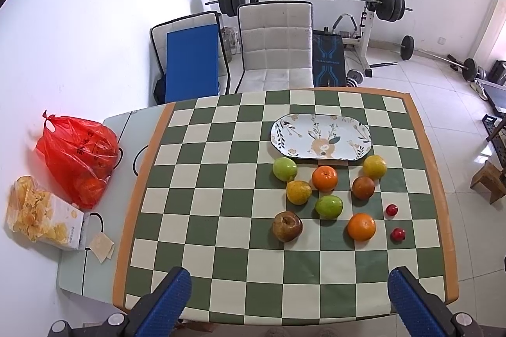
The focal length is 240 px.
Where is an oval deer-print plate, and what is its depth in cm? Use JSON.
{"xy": [301, 136], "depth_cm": 64.7}
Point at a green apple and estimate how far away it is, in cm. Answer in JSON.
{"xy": [285, 170], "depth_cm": 56.2}
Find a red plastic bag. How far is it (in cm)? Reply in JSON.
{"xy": [90, 152], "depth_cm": 52.6}
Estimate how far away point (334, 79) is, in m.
1.630
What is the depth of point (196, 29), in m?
0.952
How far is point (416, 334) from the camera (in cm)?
8.0
